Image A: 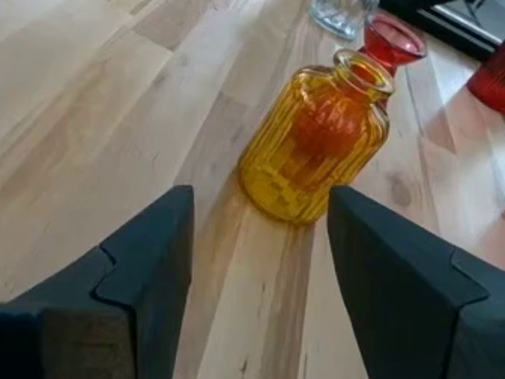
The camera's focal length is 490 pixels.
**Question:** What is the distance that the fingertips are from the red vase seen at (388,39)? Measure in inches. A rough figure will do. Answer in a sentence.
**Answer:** That's about 8 inches.

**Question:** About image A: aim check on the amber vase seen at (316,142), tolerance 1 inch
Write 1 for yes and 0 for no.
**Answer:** 0

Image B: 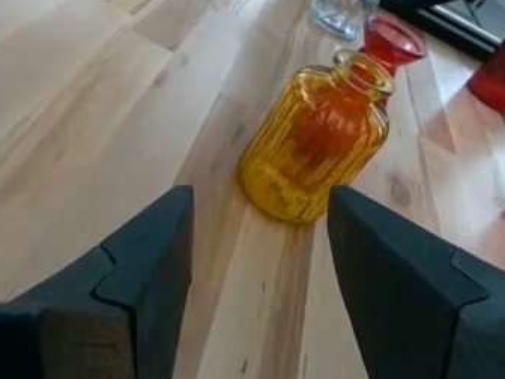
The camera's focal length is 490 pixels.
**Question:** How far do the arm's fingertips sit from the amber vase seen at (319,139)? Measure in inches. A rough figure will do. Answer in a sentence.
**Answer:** It's 6 inches.

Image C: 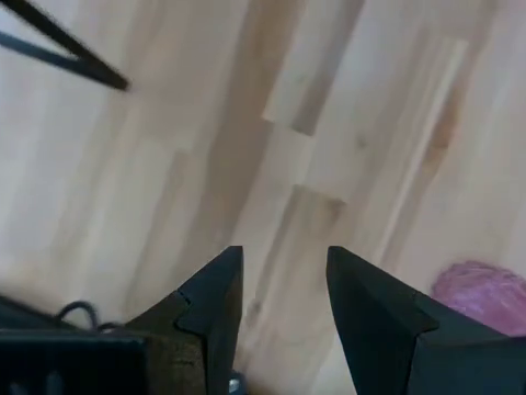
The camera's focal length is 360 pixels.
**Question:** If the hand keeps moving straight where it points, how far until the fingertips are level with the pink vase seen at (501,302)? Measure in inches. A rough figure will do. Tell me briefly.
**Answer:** Something like 6 inches.

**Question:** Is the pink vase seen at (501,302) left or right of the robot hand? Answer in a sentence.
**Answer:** The answer is right.

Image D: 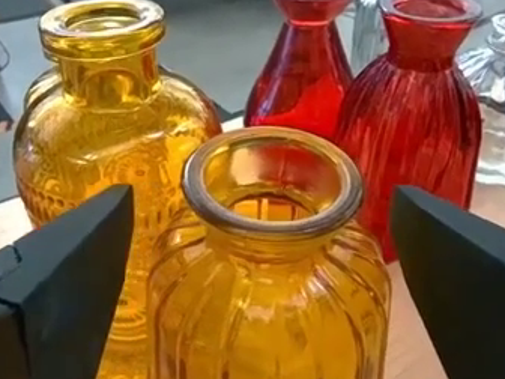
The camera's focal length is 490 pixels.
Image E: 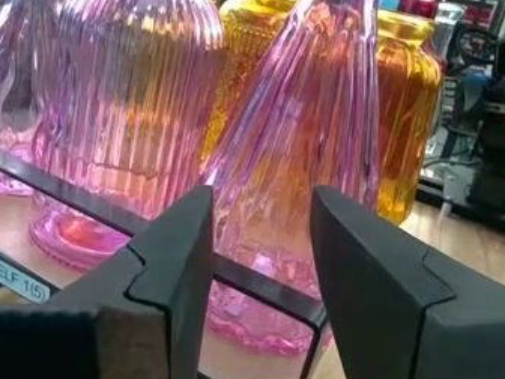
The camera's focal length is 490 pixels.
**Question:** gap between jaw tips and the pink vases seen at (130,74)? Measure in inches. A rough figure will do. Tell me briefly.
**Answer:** Around 3 inches, I'd say.

